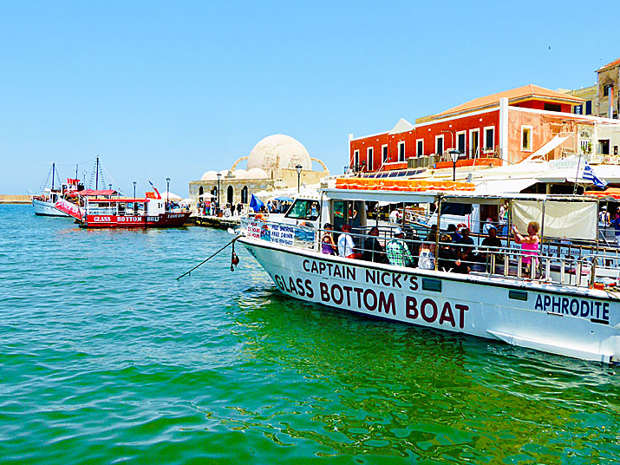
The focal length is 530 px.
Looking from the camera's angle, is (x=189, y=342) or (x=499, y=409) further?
(x=189, y=342)

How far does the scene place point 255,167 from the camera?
218 feet

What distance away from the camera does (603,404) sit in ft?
23.6

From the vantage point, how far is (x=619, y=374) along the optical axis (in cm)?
814

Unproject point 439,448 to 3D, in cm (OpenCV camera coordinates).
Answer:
(144, 242, 595)

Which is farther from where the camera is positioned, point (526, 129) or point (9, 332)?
point (526, 129)

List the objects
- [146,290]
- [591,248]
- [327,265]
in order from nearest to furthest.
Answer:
[591,248] < [327,265] < [146,290]

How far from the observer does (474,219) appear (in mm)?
12987

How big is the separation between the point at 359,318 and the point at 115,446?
6.24 m

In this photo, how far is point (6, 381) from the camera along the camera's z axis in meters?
7.80

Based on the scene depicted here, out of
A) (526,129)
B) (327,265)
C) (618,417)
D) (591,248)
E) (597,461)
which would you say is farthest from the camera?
(526,129)

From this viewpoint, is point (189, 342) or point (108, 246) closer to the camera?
point (189, 342)

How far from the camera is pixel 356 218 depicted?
42.9ft

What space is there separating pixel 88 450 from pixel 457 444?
4095mm

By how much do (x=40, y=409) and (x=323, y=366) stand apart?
4101 millimetres

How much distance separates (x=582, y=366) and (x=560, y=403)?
1603 mm

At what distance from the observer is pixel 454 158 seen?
12562mm

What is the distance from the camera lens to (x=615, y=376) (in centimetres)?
806

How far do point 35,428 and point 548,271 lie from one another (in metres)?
7.83

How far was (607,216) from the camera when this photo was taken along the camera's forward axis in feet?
58.8

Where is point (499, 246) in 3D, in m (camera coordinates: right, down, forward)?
(3.45, 0.26, 9.68)

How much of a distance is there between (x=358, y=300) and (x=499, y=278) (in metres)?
3.04

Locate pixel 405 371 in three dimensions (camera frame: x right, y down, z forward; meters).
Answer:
(1.49, 2.18, 8.34)
